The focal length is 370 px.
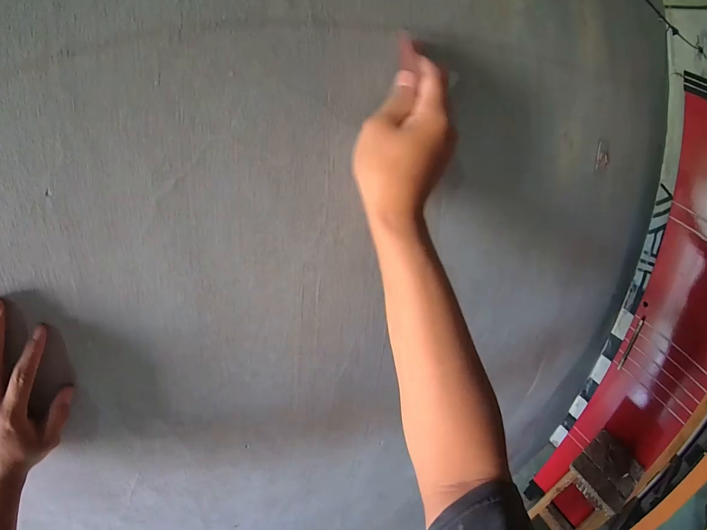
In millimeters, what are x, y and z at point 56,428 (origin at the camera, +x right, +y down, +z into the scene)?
(-257, 145, 219)

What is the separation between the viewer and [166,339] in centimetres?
27.4

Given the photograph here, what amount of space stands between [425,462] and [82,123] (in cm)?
37.2

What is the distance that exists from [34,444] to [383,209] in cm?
36.2

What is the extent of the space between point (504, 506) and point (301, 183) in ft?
0.997

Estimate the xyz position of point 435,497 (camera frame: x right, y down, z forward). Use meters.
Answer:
(0.081, 0.196, 0.265)

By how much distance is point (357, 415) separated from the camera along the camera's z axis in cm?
47.2

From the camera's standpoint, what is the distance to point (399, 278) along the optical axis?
28.3 centimetres

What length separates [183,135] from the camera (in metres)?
0.220

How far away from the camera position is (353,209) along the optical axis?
0.332 metres

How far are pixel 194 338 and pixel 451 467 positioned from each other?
0.246 m

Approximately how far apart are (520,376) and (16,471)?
0.965m

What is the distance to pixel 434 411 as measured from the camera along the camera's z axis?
0.894 feet

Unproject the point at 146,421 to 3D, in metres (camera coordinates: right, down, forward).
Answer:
(-0.198, 0.153, 0.291)

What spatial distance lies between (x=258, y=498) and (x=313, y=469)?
9.4cm

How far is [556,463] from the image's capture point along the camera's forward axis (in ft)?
4.263

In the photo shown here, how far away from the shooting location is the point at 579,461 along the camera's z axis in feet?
3.095

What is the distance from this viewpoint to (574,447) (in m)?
1.264
